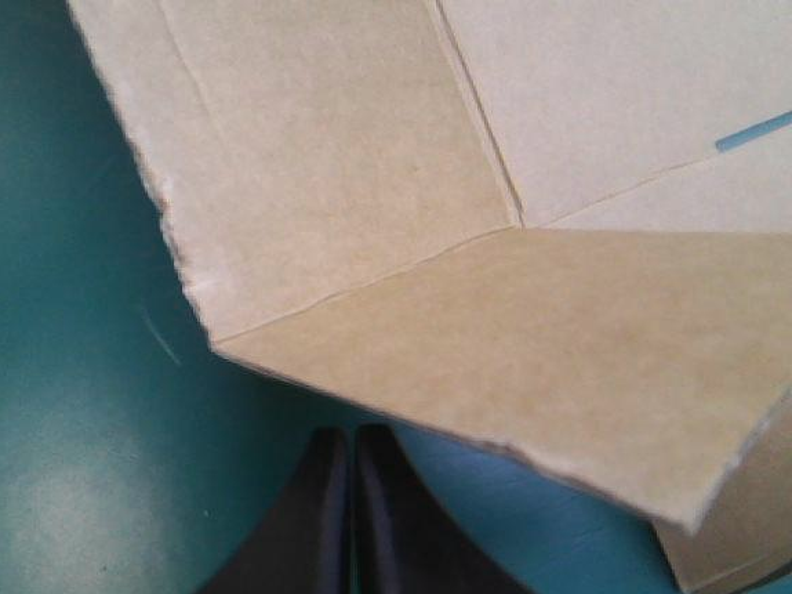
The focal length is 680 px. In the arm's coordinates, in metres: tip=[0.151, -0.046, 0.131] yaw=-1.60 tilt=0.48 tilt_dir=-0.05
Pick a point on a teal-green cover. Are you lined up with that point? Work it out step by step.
Teal-green cover: at (42, 511)
Going straight down, the gripper lands at: (349, 444)
Gap right in the image: about -0.081 m
Gap up in the image: about -0.014 m
Image right, in the arm's axes = (cos(yaw), sin(yaw)) = (cos(-1.60), sin(-1.60)) = (-0.029, -1.000)
Image up, in the arm's axes = (-sin(yaw), cos(yaw)) = (1.000, -0.029)
Move = gap right * image right + gap up * image up = -0.081 * (-0.029, -1.000) + (-0.014) * (1.000, -0.029) = (-0.012, 0.081) m
Target = tip + move = (0.151, -0.046) + (-0.012, 0.081) = (0.139, 0.035) m
Length of the move = sqrt((-0.012)^2 + 0.081^2) = 0.082 m
Lined up (within 0.02 m)? 0.082 >= 0.02, so no
